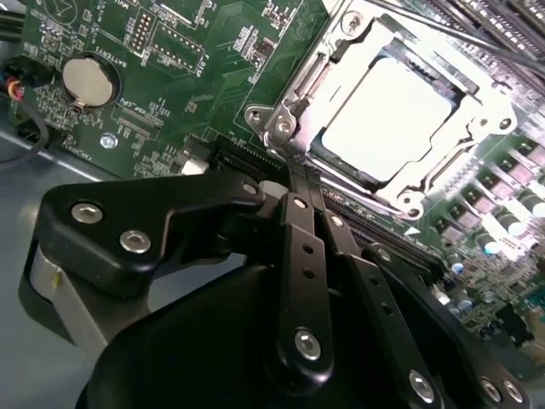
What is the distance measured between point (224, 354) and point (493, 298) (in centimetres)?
20.2

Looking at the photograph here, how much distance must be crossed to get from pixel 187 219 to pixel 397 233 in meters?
0.127

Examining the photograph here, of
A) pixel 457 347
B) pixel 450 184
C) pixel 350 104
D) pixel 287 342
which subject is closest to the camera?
pixel 287 342

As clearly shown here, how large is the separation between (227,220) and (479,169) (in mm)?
126

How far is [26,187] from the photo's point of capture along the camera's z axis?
0.457 feet

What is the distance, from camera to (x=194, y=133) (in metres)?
0.154

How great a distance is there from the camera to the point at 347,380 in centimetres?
6.8

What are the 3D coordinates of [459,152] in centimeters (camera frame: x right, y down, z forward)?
(8.4, -2.3, 15.0)

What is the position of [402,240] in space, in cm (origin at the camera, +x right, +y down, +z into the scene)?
(7.0, 2.0, 18.0)

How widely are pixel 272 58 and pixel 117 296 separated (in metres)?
0.106

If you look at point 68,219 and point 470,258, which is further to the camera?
point 470,258

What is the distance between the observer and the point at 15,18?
0.463 ft

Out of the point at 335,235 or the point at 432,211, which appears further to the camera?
the point at 432,211

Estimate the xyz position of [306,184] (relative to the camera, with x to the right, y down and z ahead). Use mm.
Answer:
(15, -7, 137)

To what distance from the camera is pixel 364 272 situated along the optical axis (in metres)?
0.094

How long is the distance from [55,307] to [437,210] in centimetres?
16.6

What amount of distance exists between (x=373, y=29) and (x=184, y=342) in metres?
0.120

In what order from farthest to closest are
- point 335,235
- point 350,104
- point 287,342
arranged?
1. point 350,104
2. point 335,235
3. point 287,342

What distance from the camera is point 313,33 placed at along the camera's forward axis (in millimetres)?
130

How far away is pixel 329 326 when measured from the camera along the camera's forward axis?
6.9cm

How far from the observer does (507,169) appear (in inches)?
6.03

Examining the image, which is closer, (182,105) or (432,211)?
(182,105)

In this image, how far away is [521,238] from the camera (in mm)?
179
